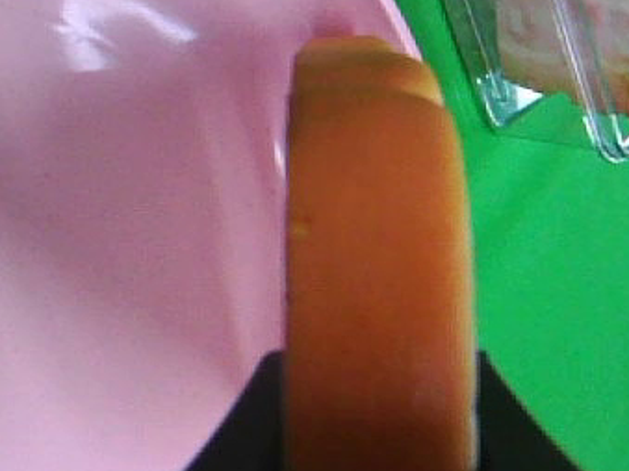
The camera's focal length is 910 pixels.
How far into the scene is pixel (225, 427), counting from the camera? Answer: Pixel (225, 427) has a depth from the camera of 0.098m.
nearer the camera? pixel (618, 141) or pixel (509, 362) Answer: Depth-wise, of pixel (618, 141) and pixel (509, 362), the nearer is pixel (618, 141).
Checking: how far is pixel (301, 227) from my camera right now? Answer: Seen from the camera, pixel (301, 227) lies at a depth of 0.088m.
